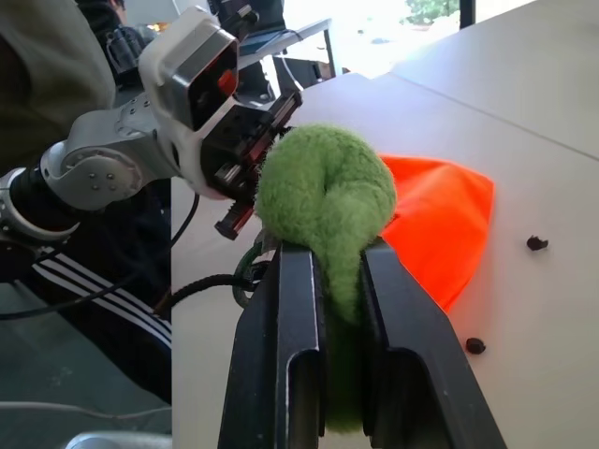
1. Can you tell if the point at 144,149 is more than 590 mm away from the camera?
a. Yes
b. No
b
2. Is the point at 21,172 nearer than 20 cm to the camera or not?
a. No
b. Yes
a
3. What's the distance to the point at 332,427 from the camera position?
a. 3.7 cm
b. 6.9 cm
b
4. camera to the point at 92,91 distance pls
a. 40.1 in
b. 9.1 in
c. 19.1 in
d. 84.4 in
c
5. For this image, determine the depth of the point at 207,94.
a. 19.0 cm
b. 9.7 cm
a
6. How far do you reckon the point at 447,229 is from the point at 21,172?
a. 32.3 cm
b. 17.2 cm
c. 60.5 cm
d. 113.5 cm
a
